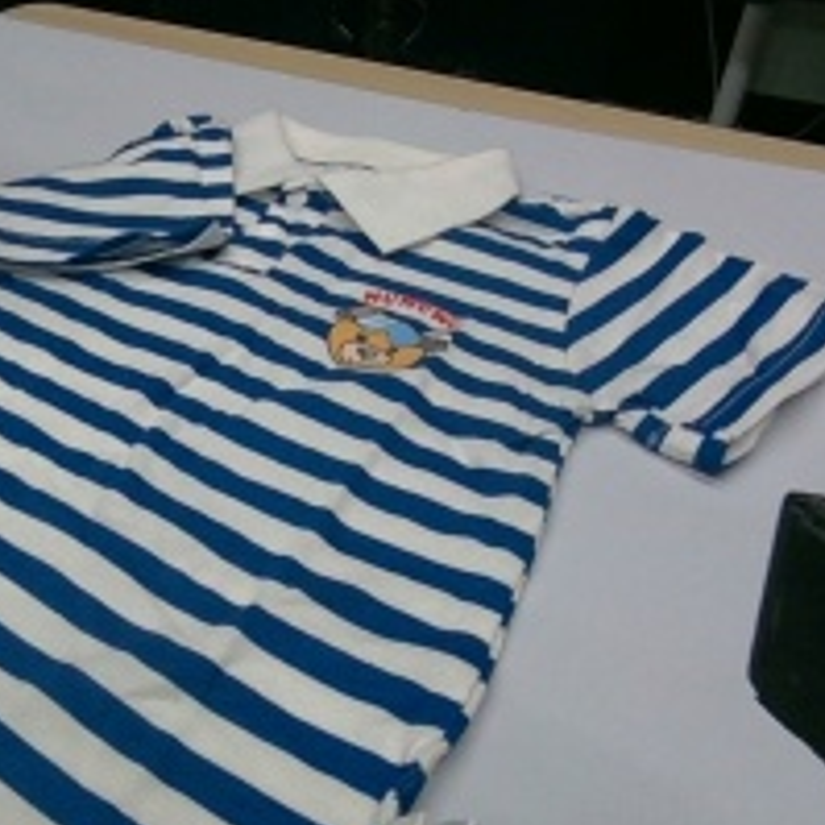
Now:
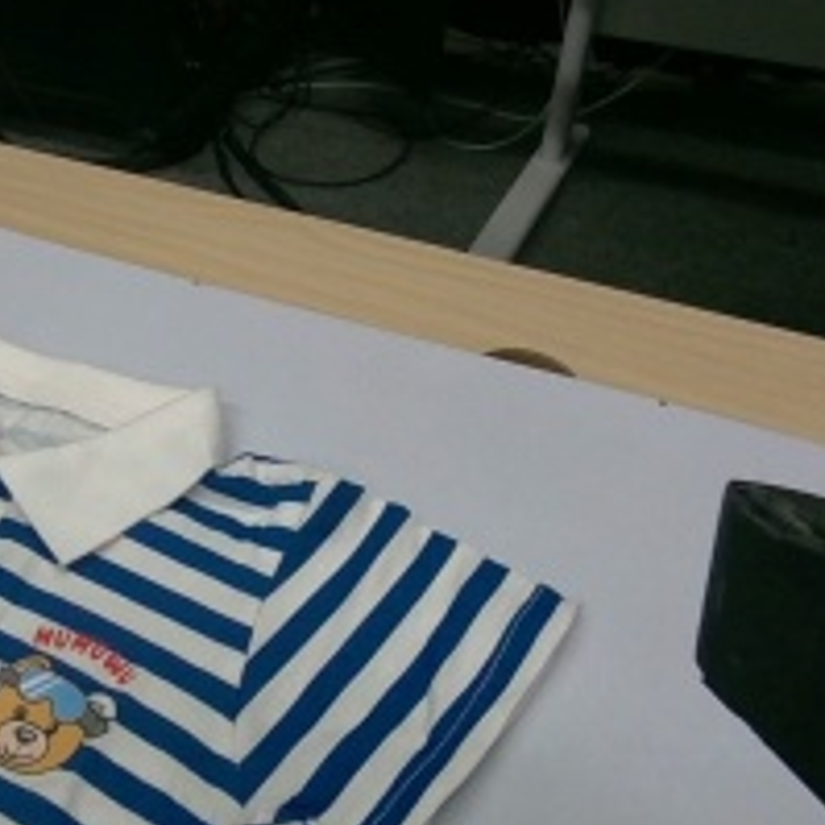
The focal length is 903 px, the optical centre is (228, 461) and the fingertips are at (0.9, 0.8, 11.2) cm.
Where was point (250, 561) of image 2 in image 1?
[560, 258]
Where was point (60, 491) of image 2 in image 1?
[379, 202]
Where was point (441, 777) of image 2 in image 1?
[777, 387]
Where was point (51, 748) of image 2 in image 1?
[394, 359]
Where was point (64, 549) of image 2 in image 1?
[387, 239]
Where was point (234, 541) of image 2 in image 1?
[541, 248]
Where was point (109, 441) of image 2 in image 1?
[420, 174]
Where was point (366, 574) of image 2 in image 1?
[671, 274]
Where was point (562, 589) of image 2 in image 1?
out of view
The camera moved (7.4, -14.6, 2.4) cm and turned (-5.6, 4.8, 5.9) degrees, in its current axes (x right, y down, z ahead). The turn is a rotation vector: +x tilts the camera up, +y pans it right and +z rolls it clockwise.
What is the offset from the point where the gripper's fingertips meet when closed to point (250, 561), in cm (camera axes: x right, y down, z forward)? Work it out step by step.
Match in image 1: (560, 258)
Lens distortion: small
With the camera's turn undone = (560, 258) rotated by (5.6, -4.8, -5.9) degrees = (458, 140)
Parallax in y = 140 - 561 = -421 px
Pixels from centre = 140 - 461 = -321 px
Depth = (focal length × move down - pixels from centre × move ahead) / parallax = (903 × (-14.6) - (-321) × 2.4) / (-421) = (-13183.8 - (-770.4)) / (-421) = -12413.4 / (-421) = 29.5 cm
Right of the camera = (x - centre x) × depth / focal length = (250 - 228) × 29.5 / 903 = 0.7 cm
Down from the camera = (y - centre y) × depth / focal length = (561 - 461) × 29.5 / 903 = 3.3 cm
From the fingertips = (right, down, depth) - fingertips = (0.7, 3.3, 29.5) - (0.9, 0.8, 11.2) = (-0.2, 2.5, 18.3) cm
Between the fingers? no
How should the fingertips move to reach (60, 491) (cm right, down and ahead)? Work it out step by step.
Match in image 1: (379, 202)
Lens distortion: small
With the camera's turn undone = (379, 202) rotated by (5.6, -4.8, -5.9) degrees = (273, 96)
Parallax in y = 96 - 491 = -395 px
Pixels from centre = 96 - 461 = -365 px
Depth = (focal length × move down - pixels from centre × move ahead) / parallax = (903 × (-14.6) - (-365) × 2.4) / (-395) = (-13183.8 - (-876)) / (-395) = -12307.8 / (-395) = 31.2 cm
Right of the camera = (x - centre x) × depth / focal length = (60 - 228) × 31.2 / 903 = -5.8 cm
Down from the camera = (y - centre y) × depth / focal length = (491 - 461) × 31.2 / 903 = 1.0 cm
From the fingertips = (right, down, depth) - fingertips = (-5.8, 1.0, 31.2) - (0.9, 0.8, 11.2) = (-6.7, 0.2, 20.0) cm
Between the fingers? no
